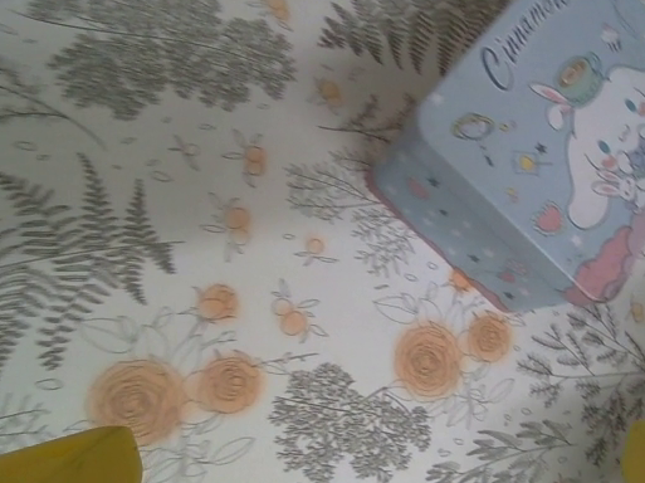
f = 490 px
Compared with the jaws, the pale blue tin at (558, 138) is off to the right.
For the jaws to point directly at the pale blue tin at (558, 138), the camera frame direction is up.
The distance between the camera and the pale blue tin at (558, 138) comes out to 235 millimeters.
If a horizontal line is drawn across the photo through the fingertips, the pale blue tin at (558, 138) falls above it.
